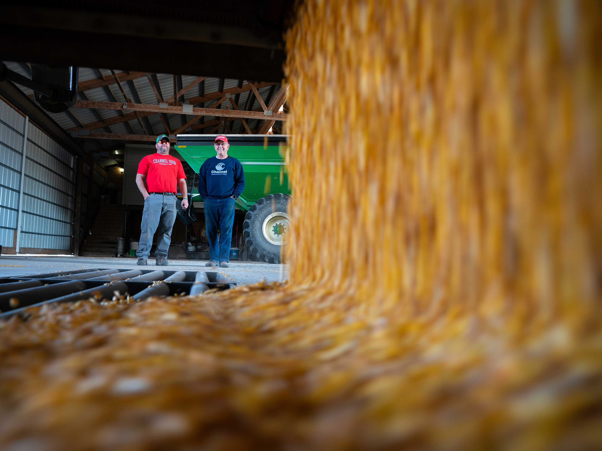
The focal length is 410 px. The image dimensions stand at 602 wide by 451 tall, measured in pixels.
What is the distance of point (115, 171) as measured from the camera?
16.0 m

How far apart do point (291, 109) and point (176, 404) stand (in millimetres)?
1290

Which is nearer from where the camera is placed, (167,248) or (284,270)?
(284,270)

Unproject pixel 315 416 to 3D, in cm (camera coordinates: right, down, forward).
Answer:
(2, 21, 45)

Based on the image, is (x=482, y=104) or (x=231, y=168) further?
(x=231, y=168)

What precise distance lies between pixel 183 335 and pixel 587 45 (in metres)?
0.70

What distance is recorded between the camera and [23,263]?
3.97 metres

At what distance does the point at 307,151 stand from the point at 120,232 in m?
13.7

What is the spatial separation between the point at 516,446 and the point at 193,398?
1.09 feet

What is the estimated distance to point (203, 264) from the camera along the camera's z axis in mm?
5226

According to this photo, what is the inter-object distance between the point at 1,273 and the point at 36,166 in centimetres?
960

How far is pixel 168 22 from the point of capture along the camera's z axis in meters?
1.54

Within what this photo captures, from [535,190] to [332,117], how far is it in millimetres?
713

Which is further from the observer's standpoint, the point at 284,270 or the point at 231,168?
the point at 231,168

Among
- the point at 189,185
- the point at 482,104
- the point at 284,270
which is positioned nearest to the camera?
the point at 482,104

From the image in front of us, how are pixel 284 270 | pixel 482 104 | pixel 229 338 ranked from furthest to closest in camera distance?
pixel 284 270, pixel 229 338, pixel 482 104

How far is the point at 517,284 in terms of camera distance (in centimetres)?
50

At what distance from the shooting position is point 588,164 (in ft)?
1.41

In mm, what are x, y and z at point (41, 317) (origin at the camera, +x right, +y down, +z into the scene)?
(-684, 242, 1088)

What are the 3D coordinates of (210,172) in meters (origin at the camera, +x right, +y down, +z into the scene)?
(-1.02, -0.59, 4.63)

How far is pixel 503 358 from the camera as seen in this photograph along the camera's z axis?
45 cm

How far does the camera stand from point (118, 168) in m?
16.0

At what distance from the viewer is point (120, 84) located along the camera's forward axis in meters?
9.66
